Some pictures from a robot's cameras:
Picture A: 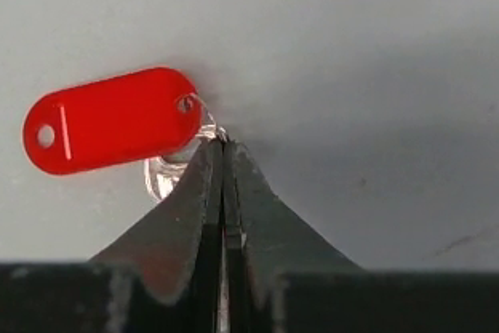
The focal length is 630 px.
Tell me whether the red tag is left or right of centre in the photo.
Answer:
left
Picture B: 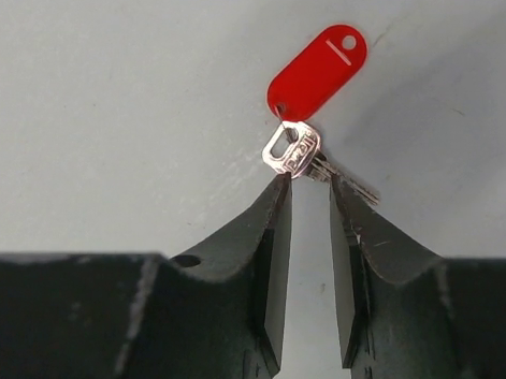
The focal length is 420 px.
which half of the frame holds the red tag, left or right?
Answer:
right
